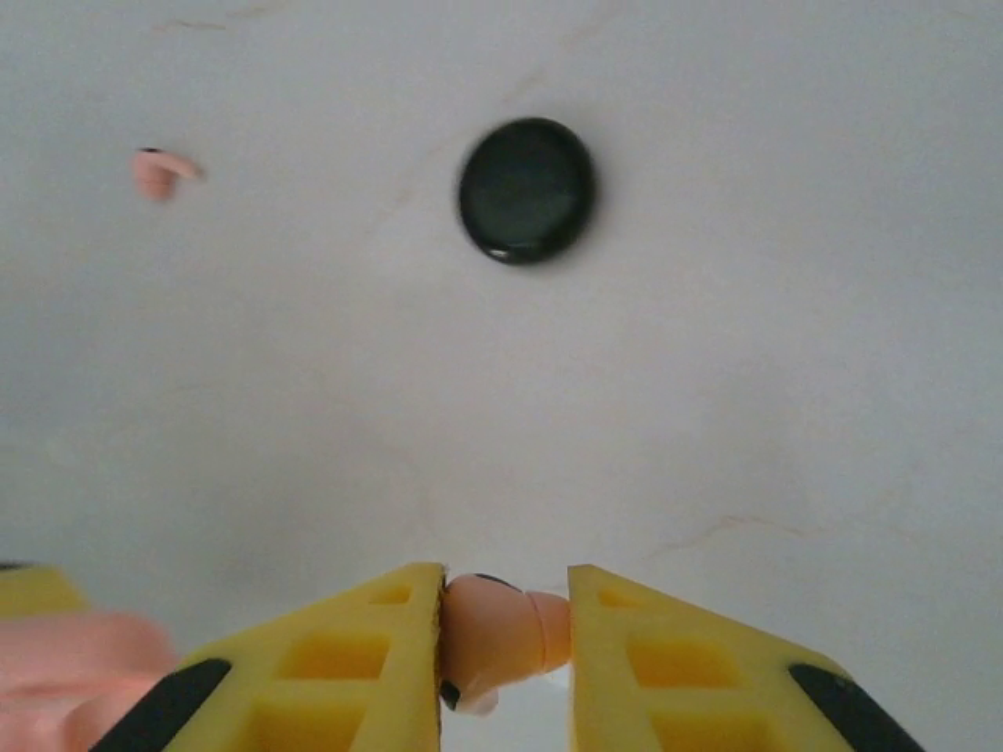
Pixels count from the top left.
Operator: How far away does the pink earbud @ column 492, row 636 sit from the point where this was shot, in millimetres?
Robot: The depth is 84 mm.
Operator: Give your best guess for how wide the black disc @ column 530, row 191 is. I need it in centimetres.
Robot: roughly 4.7 cm
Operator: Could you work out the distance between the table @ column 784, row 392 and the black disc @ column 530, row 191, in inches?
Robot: Approximately 4.0 in.
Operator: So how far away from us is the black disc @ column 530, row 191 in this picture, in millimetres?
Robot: Roughly 202 mm.
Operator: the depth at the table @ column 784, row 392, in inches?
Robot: Approximately 7.5 in.
